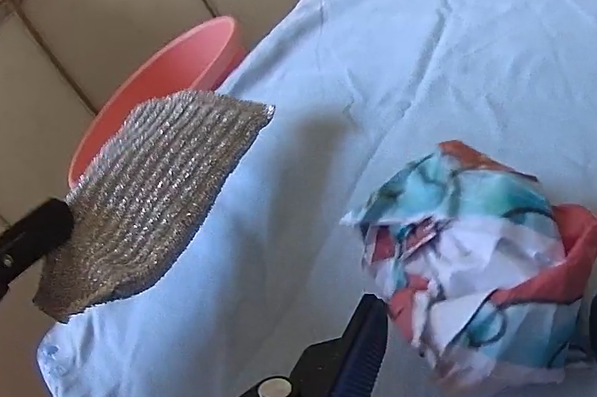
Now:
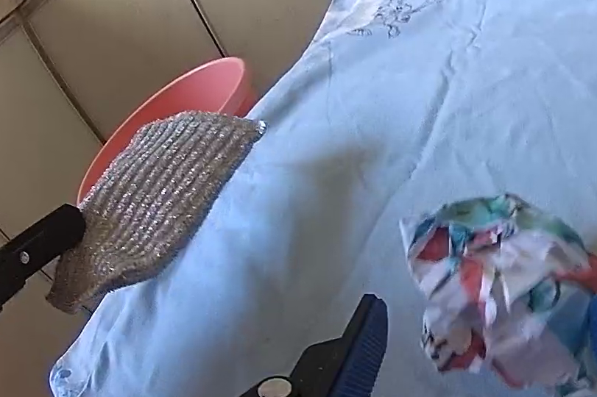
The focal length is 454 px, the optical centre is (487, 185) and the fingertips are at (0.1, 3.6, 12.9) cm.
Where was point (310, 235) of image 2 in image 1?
[297, 184]
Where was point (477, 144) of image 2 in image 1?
[476, 79]
